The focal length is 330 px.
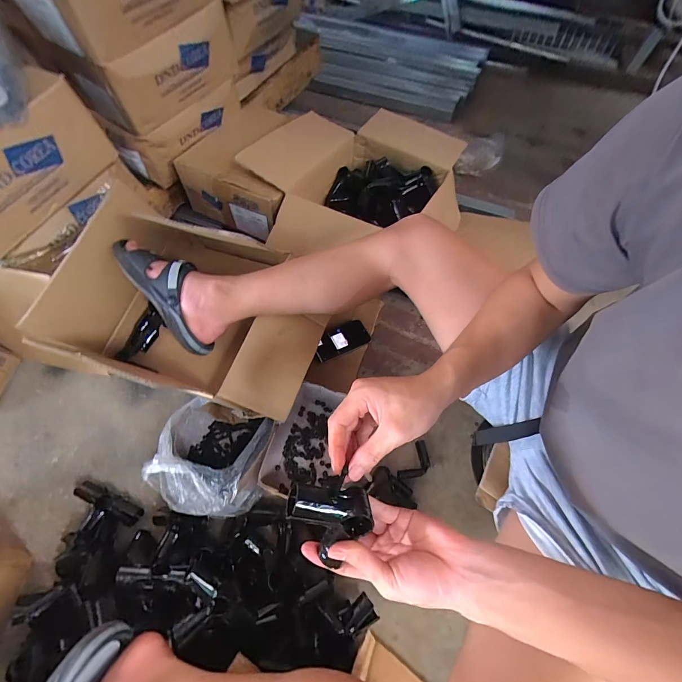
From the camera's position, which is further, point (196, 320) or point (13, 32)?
point (13, 32)

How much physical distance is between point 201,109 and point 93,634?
1.063 metres

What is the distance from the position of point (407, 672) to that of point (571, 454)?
1.462 ft

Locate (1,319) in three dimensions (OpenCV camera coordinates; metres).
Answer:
(-0.740, -0.047, 0.721)

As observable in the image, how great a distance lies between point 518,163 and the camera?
43.14 inches

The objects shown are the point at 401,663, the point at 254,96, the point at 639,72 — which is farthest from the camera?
the point at 639,72

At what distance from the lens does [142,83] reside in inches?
27.84

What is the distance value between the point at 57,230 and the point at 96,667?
2.333ft

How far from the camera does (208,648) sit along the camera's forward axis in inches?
18.06

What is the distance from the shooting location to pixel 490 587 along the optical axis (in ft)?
0.951

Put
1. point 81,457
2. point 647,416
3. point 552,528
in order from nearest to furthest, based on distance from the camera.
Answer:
1. point 647,416
2. point 552,528
3. point 81,457

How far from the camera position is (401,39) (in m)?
1.720

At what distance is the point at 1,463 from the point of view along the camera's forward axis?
693 mm

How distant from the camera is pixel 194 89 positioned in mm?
813

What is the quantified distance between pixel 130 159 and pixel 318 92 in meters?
0.947

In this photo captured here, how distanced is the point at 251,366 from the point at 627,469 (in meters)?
0.520

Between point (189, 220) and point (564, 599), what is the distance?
1.069 meters

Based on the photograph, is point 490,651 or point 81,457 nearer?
point 490,651

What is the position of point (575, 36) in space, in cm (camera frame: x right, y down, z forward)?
(88.2, -114.5, 124.3)

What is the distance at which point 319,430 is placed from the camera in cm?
70.6

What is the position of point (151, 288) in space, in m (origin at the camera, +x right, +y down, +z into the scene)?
(-0.335, -0.093, 0.584)

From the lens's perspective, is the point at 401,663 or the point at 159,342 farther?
the point at 159,342

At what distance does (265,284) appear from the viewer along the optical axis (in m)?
0.570
